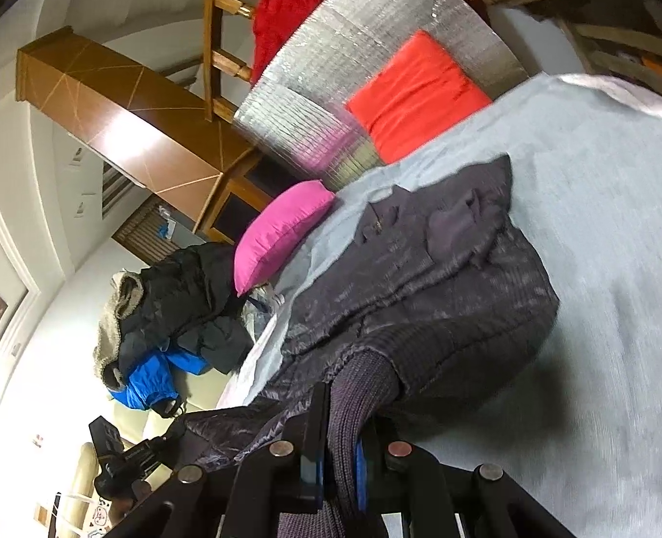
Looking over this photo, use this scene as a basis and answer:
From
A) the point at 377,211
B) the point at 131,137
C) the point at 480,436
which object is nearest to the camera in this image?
the point at 480,436

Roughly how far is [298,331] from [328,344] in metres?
0.102

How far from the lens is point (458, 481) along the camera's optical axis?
0.203 ft

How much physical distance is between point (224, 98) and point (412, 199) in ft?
3.618

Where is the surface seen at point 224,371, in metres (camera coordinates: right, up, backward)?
(-0.337, -0.312, -0.853)

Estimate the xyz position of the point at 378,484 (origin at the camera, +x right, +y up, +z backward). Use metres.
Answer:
(0.013, -0.057, -0.064)

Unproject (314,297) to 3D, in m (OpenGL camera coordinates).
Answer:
(-0.033, -0.057, -0.599)

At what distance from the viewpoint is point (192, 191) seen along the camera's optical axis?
1.211m

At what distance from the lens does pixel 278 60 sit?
880mm

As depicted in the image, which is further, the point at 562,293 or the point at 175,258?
the point at 175,258

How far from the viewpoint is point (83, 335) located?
9.370ft

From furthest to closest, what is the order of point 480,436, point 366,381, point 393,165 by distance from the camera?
1. point 393,165
2. point 480,436
3. point 366,381

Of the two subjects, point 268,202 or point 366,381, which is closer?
point 366,381

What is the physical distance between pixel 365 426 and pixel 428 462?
0.088ft

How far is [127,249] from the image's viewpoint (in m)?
3.834

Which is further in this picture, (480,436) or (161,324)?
(161,324)

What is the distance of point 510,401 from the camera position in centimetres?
19.6

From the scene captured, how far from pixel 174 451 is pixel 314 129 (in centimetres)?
112.8

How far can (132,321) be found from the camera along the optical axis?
83.3 cm

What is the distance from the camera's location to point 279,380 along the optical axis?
0.538 meters

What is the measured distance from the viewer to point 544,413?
0.546 feet

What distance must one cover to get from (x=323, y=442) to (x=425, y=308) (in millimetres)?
283

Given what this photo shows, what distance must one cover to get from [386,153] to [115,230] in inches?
184.74
